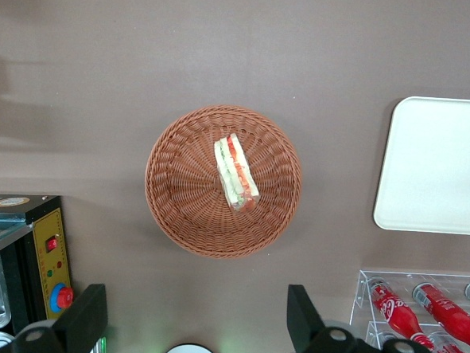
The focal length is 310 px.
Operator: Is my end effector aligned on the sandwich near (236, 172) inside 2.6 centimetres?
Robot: No
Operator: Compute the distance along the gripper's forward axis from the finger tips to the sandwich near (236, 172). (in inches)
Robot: 14.9
